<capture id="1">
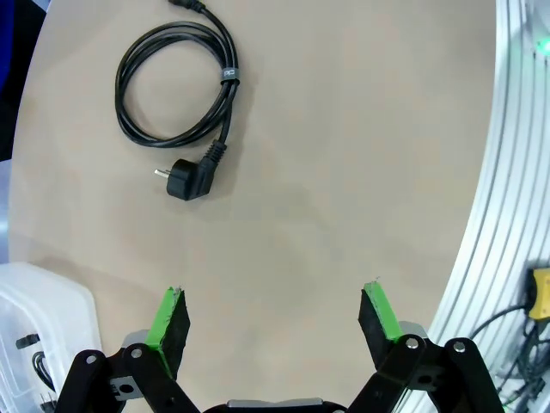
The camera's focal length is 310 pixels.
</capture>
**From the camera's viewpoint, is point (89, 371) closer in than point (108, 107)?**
yes

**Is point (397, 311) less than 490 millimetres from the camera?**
yes

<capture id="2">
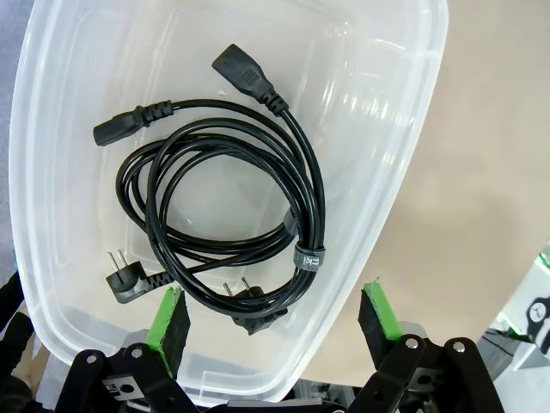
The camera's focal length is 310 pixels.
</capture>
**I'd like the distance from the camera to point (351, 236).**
Its depth is about 172 millimetres.

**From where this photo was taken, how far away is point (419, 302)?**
About 337 millimetres from the camera.

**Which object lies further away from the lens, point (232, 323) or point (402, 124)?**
Probably point (232, 323).

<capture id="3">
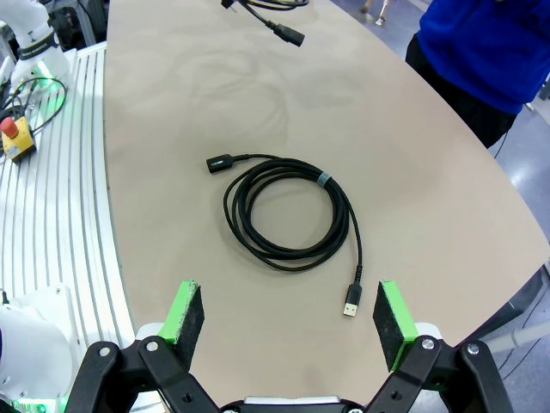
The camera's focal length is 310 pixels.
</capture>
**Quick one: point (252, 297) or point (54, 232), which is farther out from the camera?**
Point (54, 232) is more distant.

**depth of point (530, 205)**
Depth: 1561 millimetres.

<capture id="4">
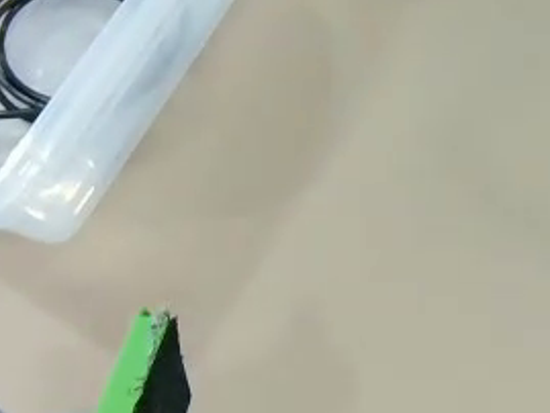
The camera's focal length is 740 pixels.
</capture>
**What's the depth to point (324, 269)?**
About 417 millimetres.

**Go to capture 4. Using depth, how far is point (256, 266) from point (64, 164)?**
About 122 millimetres, straight-line.

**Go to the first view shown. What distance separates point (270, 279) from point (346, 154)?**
Somewhere around 142 millimetres.

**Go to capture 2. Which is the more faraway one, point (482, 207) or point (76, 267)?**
I think point (482, 207).

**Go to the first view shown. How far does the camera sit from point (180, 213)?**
It's about 312 millimetres away.

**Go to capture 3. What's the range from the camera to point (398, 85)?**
Roughly 530 millimetres.

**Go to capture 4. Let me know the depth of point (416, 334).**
The depth is 396 millimetres.

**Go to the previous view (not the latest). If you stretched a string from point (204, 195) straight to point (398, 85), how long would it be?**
Somewhere around 416 millimetres.

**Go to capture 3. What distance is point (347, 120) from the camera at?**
Roughly 463 millimetres from the viewpoint.

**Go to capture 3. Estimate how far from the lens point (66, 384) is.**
341 millimetres.

